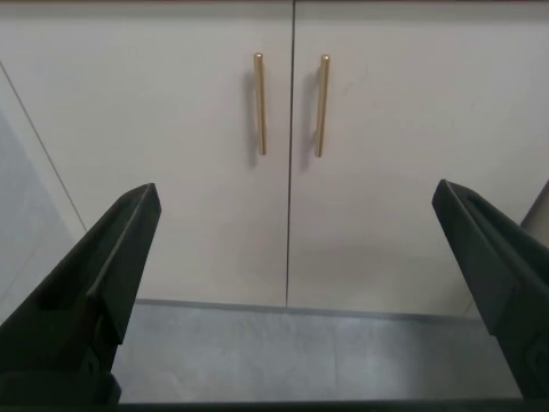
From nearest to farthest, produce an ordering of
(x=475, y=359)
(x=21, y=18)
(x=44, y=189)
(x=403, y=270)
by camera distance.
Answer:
(x=21, y=18), (x=44, y=189), (x=403, y=270), (x=475, y=359)

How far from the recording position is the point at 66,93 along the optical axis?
50.8 cm

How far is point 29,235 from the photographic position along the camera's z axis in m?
0.60

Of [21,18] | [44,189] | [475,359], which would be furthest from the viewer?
[475,359]

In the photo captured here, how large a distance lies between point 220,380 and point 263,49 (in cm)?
70.6

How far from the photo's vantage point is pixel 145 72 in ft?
1.58

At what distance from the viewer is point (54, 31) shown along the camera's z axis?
44.9 cm

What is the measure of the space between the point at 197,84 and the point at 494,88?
1.255 ft

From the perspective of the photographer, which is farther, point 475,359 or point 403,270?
point 475,359

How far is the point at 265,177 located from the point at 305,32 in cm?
23.1

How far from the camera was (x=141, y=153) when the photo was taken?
575 millimetres

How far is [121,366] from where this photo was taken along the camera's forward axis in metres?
0.85

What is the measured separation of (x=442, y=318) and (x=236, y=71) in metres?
0.82

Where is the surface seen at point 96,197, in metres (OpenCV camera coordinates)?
(-0.307, -0.015, 0.644)

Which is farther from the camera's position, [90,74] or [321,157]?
[321,157]

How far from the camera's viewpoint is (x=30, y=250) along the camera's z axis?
610mm

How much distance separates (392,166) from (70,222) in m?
0.58

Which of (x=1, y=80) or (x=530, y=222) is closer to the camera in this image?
(x=1, y=80)

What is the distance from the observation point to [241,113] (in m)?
0.52

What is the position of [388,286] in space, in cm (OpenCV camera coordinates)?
(24.1, 17.0, 79.1)

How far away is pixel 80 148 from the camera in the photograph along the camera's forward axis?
571 mm

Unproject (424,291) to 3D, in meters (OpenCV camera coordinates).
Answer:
(0.321, 0.182, 0.798)

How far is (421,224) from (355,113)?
0.26 m
